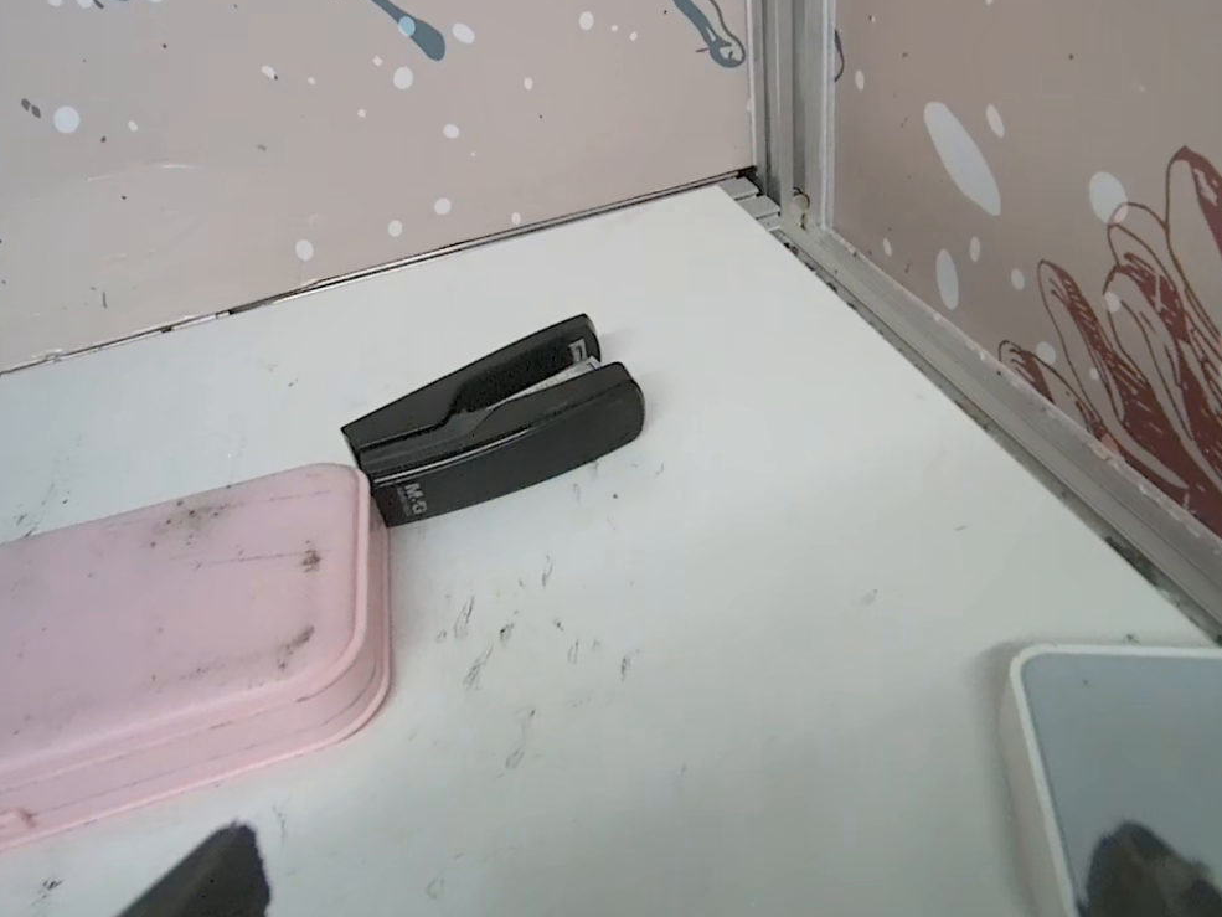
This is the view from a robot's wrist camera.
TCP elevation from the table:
0.11 m.
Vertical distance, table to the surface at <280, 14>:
0.11 m.
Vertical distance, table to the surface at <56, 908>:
0.00 m.
